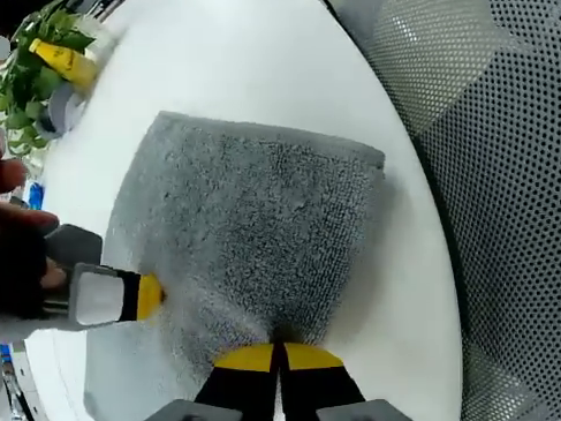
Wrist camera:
What's the distance from my viewpoint to the point at (x=194, y=54)? Reply in plain English.
=> The point at (x=194, y=54) sits 21.5 centimeters from the camera.
Next, the distance between the point at (x=387, y=282) and the point at (x=374, y=102). Reply in plain English.
=> Straight-line distance, the point at (x=387, y=282) to the point at (x=374, y=102): 10.6 centimeters.
Need depth of the point at (x=387, y=282) from the camera. Reply in plain English.
=> Relative to the camera, the point at (x=387, y=282) sits at a depth of 11.0 centimeters.
what is distance between the point at (x=296, y=158) and the point at (x=251, y=326)
Reply in plain English.
=> Measured point to point, the point at (x=296, y=158) and the point at (x=251, y=326) are 9.2 centimeters apart.
The point at (x=251, y=326) is how far from the camera? Reply in plain English.
=> Along the camera's viewing axis, the point at (x=251, y=326) is 11.6 centimeters out.
How far into the scene is the point at (x=264, y=81), counting from the camera? Reply in plain English.
=> In this image, the depth of the point at (x=264, y=81) is roughly 16.7 centimeters.
Report the depth value at the point at (x=296, y=158). Reply in plain English.
=> The photo places the point at (x=296, y=158) at a depth of 12.8 centimeters.
